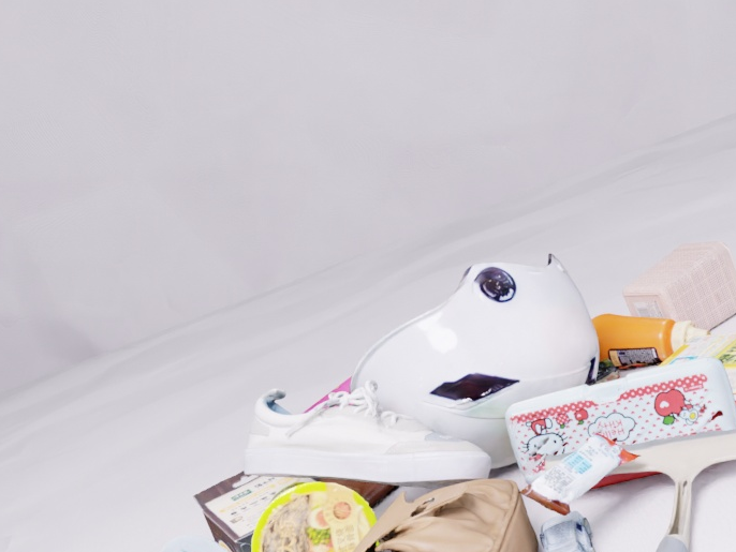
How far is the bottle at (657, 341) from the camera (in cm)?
111.8
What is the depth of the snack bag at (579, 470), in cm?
77.5
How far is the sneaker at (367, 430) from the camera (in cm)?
88.5
